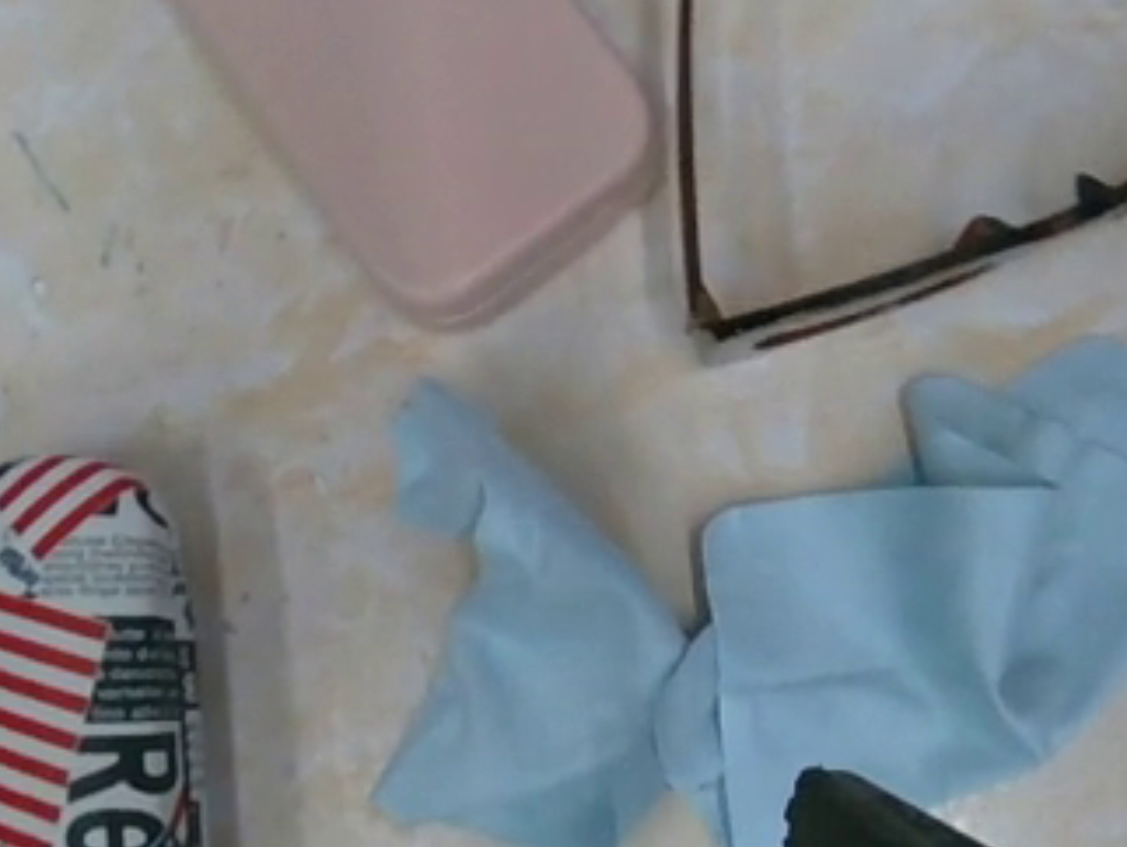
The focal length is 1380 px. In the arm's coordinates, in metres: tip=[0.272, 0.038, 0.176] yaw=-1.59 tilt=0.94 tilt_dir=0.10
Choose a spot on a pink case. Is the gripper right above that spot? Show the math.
Pink case: at (376, 8)
Spot straight below the gripper: (511, 742)
Gap right in the image: about -0.027 m
Gap up in the image: about 0.157 m
Image right, in the arm's axes = (cos(yaw), sin(yaw)) = (cos(-1.59), sin(-1.59)) = (-0.019, -1.000)
Image up, in the arm's axes = (-sin(yaw), cos(yaw)) = (1.000, -0.019)
Move = gap right * image right + gap up * image up = -0.027 * (-0.019, -1.000) + 0.157 * (1.000, -0.019) = (0.158, 0.024) m
Target = tip + move = (0.272, 0.038) + (0.158, 0.024) = (0.430, 0.062) m
Distance to move = sqrt(0.158^2 + 0.024^2) = 0.160 m
Lined up (within 0.02 m)? 0.160 >= 0.02, so no
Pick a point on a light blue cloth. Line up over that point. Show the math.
Light blue cloth: at (922, 631)
Spot straight below the gripper: (511, 742)
Gap right in the image: about 0.088 m
Gap up in the image: about 0.024 m
Image right, in the arm's axes = (cos(yaw), sin(yaw)) = (cos(-1.59), sin(-1.59)) = (-0.019, -1.000)
Image up, in the arm's axes = (-sin(yaw), cos(yaw)) = (1.000, -0.019)
Move = gap right * image right + gap up * image up = 0.088 * (-0.019, -1.000) + 0.024 * (1.000, -0.019) = (0.022, -0.088) m
Target = tip + move = (0.272, 0.038) + (0.022, -0.088) = (0.294, -0.050) m
Distance to move = sqrt(0.022^2 + (-0.088)^2) = 0.091 m
Lined up before the move (within 0.02 m)? 0.091 >= 0.02, so no
